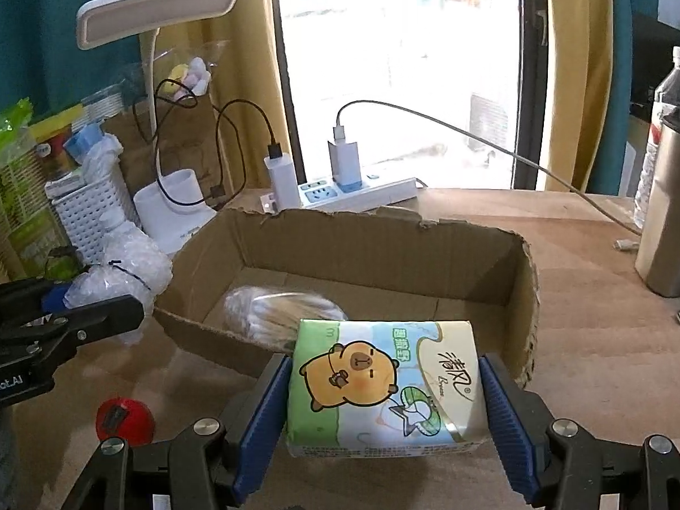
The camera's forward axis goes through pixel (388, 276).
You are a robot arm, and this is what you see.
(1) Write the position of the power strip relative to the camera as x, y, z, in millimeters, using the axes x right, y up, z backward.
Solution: (-6, 89, -409)
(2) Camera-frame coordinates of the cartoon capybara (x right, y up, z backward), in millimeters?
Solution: (-9, -33, -106)
